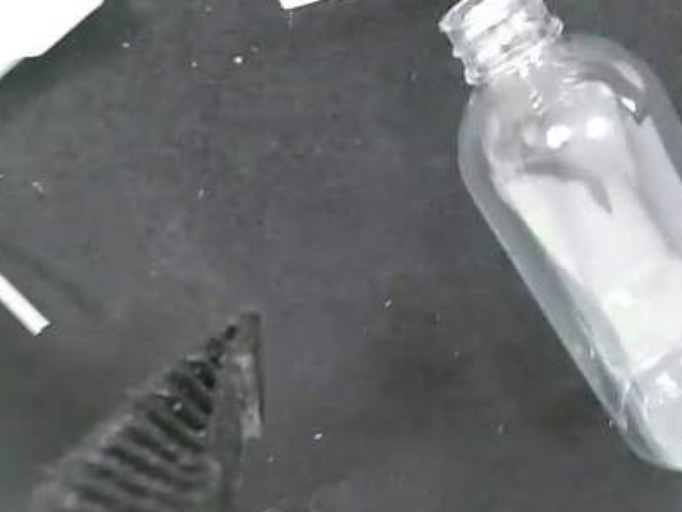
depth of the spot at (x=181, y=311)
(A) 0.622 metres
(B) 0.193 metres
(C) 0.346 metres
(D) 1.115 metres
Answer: (B)
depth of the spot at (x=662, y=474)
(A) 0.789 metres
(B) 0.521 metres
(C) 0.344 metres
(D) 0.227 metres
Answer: (D)
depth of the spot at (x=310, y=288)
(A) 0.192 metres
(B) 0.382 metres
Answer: (A)
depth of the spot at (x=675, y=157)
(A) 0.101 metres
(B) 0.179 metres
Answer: (B)
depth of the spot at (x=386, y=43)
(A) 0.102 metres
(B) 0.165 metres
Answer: (B)
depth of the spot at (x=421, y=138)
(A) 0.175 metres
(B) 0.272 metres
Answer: (A)
